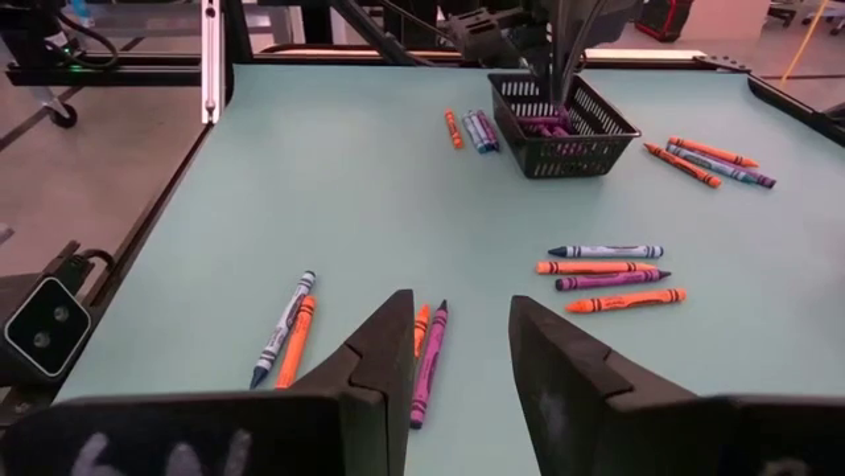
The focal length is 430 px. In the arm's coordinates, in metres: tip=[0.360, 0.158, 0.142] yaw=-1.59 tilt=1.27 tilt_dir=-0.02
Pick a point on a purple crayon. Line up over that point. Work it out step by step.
Purple crayon: pixel (429, 357)
Going straight down, the gripper lands: below the image
Offset right in the image ≈ -0.012 m
Offset up in the image ≈ 0.084 m
Image right, in the arm's axes = (cos(yaw), sin(yaw)) = (cos(-1.59), sin(-1.59)) = (-0.019, -1.000)
Image up, in the arm's axes = (-sin(yaw), cos(yaw)) = (1.000, -0.019)
Move = offset right × image right + offset up × image up = -0.012 × (-0.019, -1.000) + 0.084 × (1.000, -0.019) = (0.084, 0.010) m
Goal = tip + move = (0.360, 0.158) + (0.084, 0.010) = (0.444, 0.168) m
Distance to move = √(0.084² + 0.010²) = 0.085 m
Lined up before moving (within 0.02 m)? 0.085 ≥ 0.02, so no
